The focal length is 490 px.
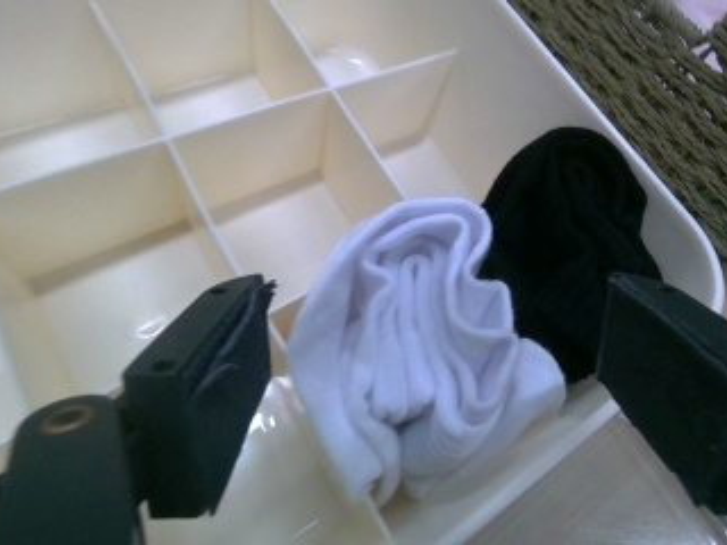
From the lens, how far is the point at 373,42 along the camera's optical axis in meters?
0.228

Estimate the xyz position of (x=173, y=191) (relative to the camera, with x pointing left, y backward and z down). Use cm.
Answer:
(6.5, -17.2, -2.8)

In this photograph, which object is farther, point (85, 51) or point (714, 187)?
point (714, 187)

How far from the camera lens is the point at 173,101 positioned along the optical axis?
213mm

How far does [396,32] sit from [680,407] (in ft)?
0.633

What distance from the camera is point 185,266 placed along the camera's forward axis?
185 mm

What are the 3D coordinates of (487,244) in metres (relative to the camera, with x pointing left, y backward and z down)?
(-0.031, -0.123, -0.007)

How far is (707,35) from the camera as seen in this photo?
18.9 centimetres

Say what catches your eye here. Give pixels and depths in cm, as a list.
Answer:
- black sock (571, 239): 13.7 cm
- white sock (423, 341): 12.0 cm

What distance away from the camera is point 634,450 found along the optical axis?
0.186 meters

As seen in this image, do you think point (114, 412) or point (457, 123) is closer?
point (114, 412)

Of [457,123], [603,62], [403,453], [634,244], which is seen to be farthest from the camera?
[603,62]

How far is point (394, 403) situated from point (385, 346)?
1.4 cm

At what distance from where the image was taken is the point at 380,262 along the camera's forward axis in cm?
12.4

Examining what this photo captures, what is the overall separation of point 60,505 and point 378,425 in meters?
0.074

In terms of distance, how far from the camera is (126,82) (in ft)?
0.584

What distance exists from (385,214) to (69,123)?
150mm

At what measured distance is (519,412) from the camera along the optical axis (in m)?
0.113
